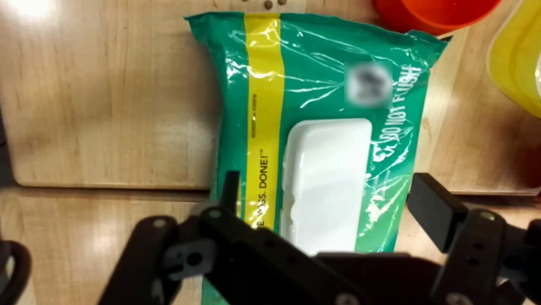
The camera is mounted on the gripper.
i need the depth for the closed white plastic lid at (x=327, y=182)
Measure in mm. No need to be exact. 210
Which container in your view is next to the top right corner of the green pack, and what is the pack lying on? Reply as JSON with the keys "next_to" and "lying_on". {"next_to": "red container", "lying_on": "wooden surface"}
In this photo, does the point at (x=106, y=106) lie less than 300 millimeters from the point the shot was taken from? Yes.
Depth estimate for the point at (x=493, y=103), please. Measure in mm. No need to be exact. 267
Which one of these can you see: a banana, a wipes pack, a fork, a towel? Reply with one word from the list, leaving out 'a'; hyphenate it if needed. wipes-pack
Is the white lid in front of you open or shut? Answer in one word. Shut
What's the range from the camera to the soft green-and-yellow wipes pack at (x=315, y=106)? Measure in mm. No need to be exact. 198
